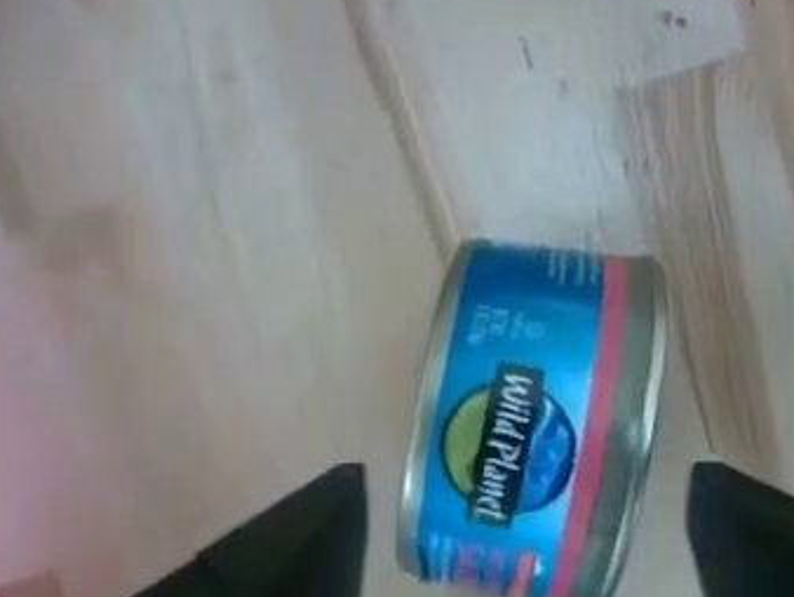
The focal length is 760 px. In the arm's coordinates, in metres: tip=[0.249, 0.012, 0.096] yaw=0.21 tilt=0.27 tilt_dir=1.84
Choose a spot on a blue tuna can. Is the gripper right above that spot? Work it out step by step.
Blue tuna can: at (527, 466)
Spot straight below the gripper: (523, 449)
Error right in the picture ≈ 0.001 m
Error up in the picture ≈ -0.003 m
Picture right, in the arm's axes = (cos(yaw), sin(yaw)) = (cos(0.21), sin(0.21)) = (0.978, 0.208)
Picture up, in the arm's axes = (-sin(yaw), cos(yaw)) = (-0.208, 0.978)
Move = error right · picture right + error up · picture up = 0.001 · (0.978, 0.208) + (-0.003) · (-0.208, 0.978) = (0.002, -0.003) m
Target = tip + move = (0.249, 0.012) + (0.002, -0.003) = (0.251, 0.009) m
Length of the move = √(0.002² + (-0.003)²) = 0.004 m
Lined up (within 0.02 m)? 0.004 < 0.02, so yes
